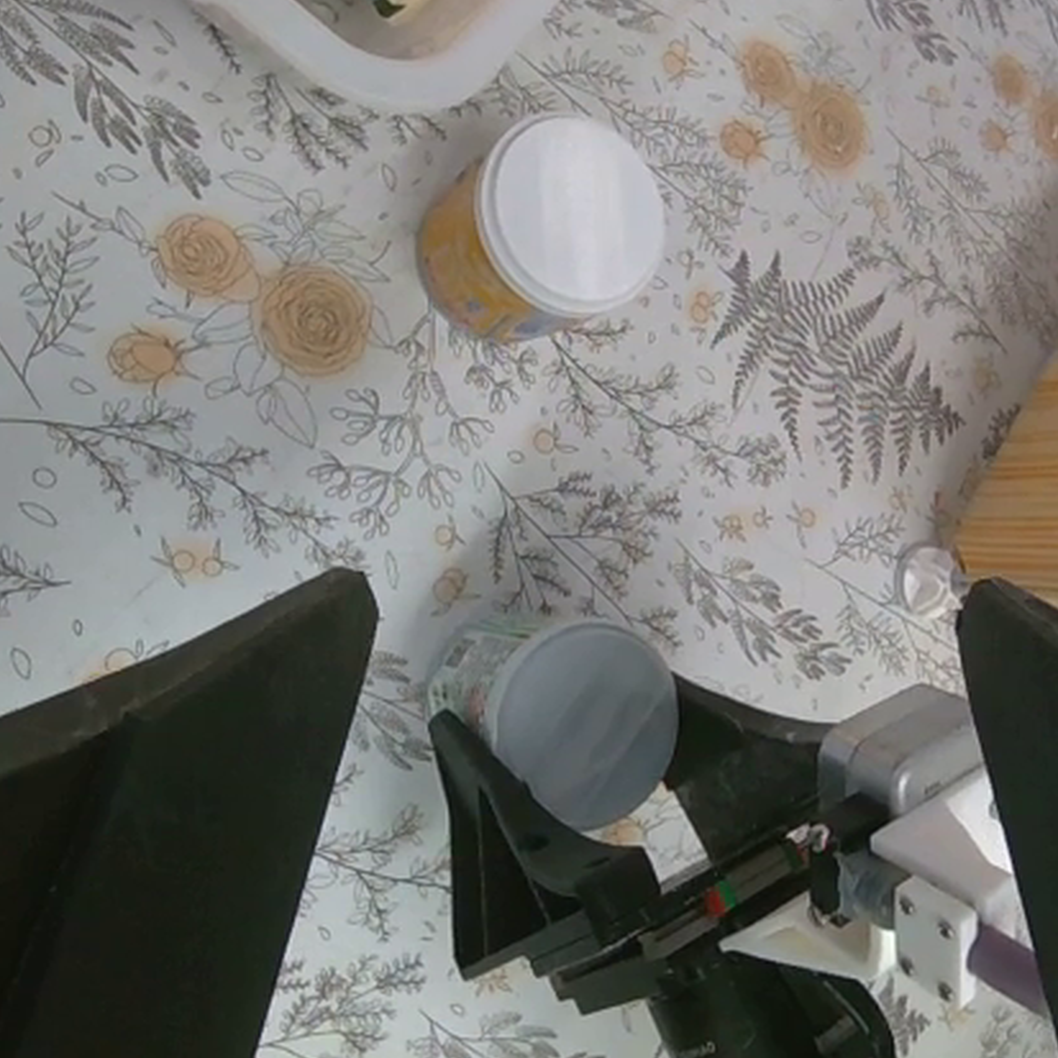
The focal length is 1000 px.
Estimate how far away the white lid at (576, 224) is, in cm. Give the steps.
True size ≈ 6.4 cm
Edges: (518, 126), (623, 302)
Size in the image = √((623 − 518)² + (302 − 126)²) = 205 px
Distance = focal length × true size ÷ size in the image = 1000 × 6.4 ÷ 205 = 31.2 cm
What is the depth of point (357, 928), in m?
0.347
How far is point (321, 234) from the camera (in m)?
0.351
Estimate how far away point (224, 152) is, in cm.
33.4
